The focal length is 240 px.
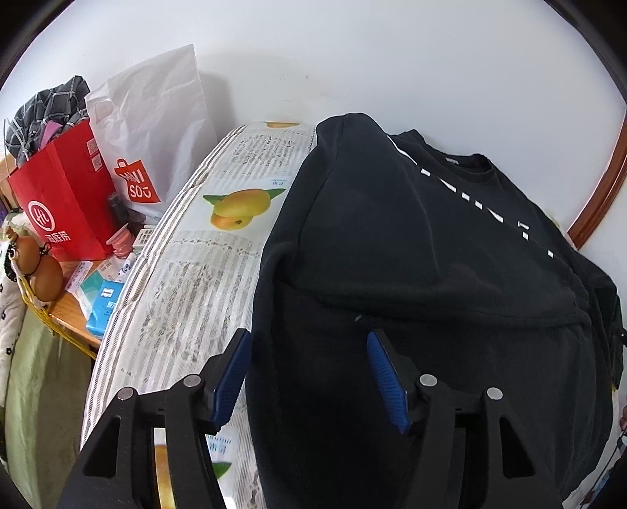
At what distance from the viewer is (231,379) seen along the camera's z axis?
0.084 m

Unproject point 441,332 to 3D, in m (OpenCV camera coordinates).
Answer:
(0.100, 0.047, 0.161)

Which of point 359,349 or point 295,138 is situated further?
point 295,138

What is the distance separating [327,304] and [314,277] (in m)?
0.022

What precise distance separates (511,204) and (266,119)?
0.496 metres

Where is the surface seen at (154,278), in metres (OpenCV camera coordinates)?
(-0.130, 0.006, 0.171)

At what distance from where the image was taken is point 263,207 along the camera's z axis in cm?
22.3

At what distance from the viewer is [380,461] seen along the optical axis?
4.17 inches

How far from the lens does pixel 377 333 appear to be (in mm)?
107

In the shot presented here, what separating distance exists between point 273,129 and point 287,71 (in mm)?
115

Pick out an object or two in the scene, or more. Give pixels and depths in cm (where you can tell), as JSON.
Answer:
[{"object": "red paper bag", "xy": [59, 204]}, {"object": "white shopping bag", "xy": [153, 129], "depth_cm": 26.2}]

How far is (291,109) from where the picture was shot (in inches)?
14.06

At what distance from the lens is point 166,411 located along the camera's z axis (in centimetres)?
5.5

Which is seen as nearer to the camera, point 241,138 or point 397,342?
point 397,342

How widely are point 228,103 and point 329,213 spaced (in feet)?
1.111

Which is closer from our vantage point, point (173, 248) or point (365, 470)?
point (365, 470)

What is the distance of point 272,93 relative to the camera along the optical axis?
0.333 metres

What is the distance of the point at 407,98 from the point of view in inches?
12.36
